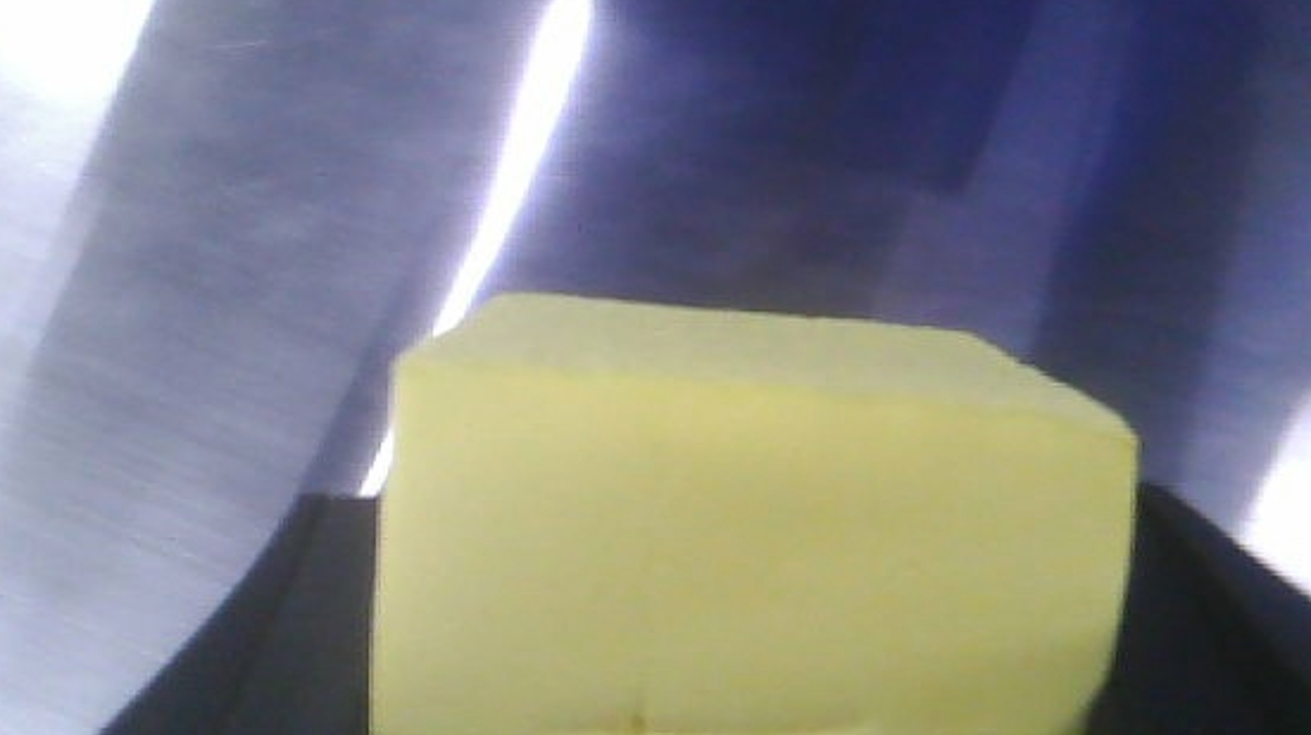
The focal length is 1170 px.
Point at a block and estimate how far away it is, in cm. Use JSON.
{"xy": [743, 576], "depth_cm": 7.8}
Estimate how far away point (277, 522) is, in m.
0.240
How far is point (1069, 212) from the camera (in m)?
0.256
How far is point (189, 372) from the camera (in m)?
0.247
